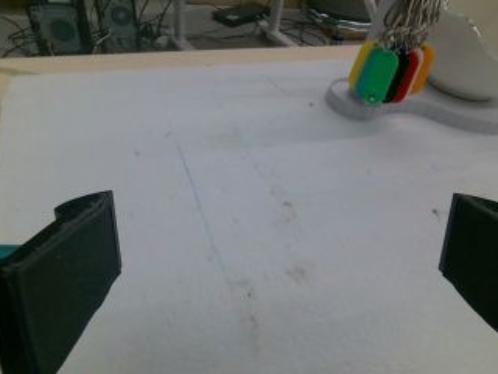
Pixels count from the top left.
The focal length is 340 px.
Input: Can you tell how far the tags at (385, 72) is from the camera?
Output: Its depth is about 28.8 centimetres.
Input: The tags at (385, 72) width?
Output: I'd estimate 4.5 centimetres.
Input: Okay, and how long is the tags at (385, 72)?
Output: around 6.6 centimetres
